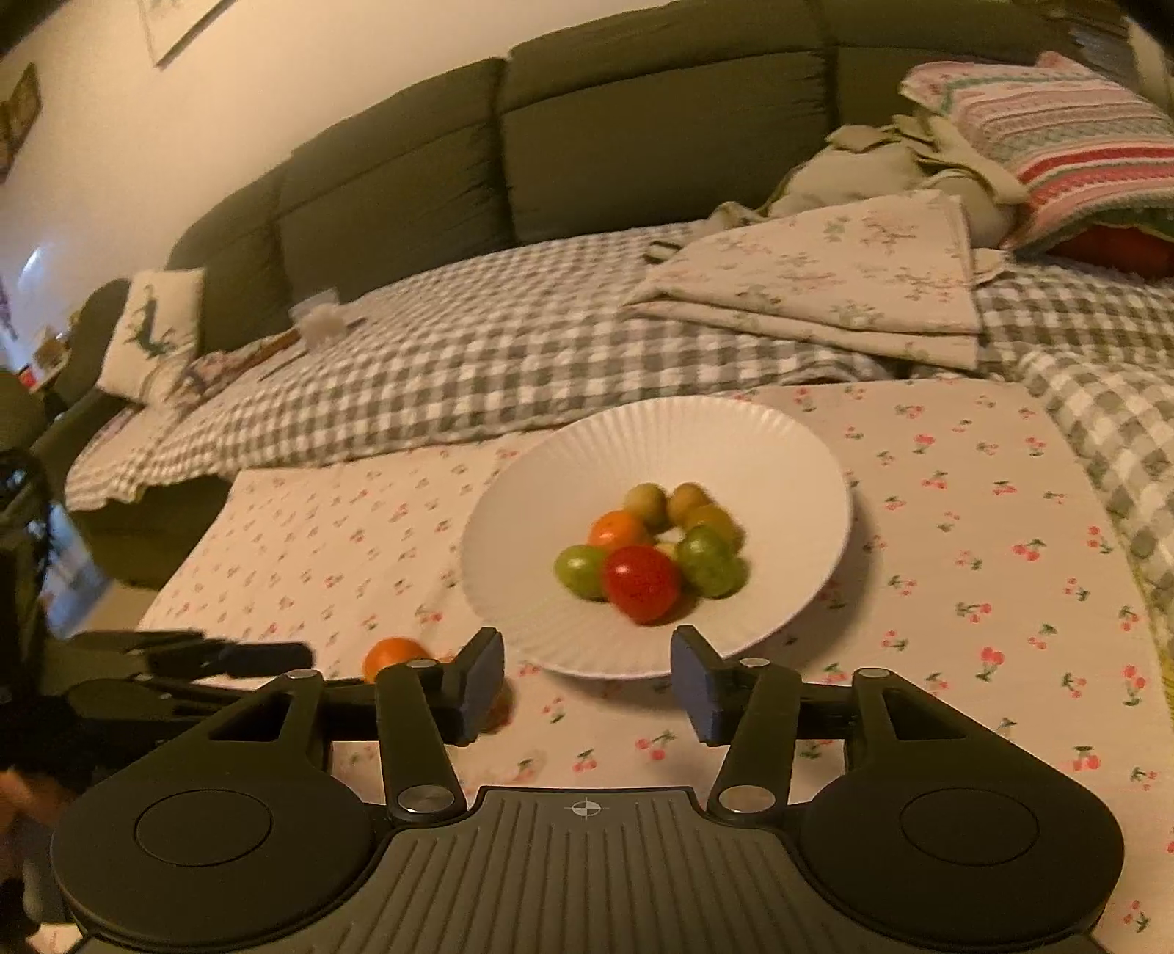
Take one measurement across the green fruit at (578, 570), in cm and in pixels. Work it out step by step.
True size ≈ 2.7 cm
Opposite edges: (578, 596), (580, 545)
Size in pixels = √((580 - 578)² + (596 - 545)²) = 51 px
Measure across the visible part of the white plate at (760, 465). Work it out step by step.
True size ≈ 20.5 cm
Opposite edges: (465, 592), (844, 481)
Size in pixels = √((844 - 465)² + (592 - 481)²) = 395 px
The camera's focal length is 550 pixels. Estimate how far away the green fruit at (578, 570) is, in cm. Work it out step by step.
Distance = focal length × true size / size in pixels = 550 × 2.7 / 51 = 29.1 cm
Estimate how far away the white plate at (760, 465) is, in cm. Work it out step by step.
Distance = focal length × true size / size in pixels = 550 × 20.5 / 395 = 28.5 cm
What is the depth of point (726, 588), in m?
0.252
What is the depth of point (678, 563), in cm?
26.0
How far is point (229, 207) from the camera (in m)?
1.057
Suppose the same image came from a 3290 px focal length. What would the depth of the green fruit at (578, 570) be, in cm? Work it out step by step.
Distance = focal length × true size / size in pixels = 3290 × 2.7 / 51 = 174.2 cm
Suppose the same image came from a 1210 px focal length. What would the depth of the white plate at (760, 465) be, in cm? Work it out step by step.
Distance = focal length × true size / size in pixels = 1210 × 20.5 / 395 = 62.8 cm
